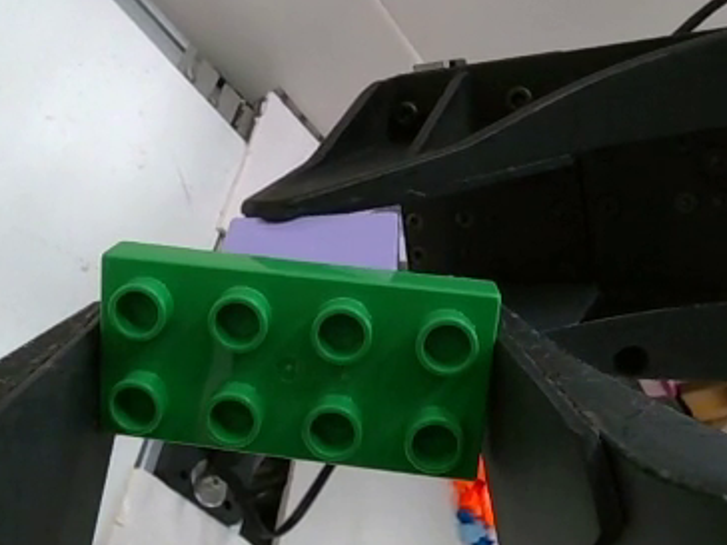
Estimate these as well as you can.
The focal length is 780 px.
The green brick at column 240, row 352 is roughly 3.2 cm across.
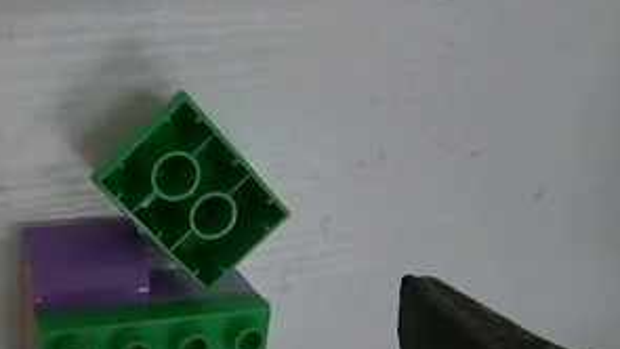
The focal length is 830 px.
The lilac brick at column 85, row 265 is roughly 3.2 cm across.
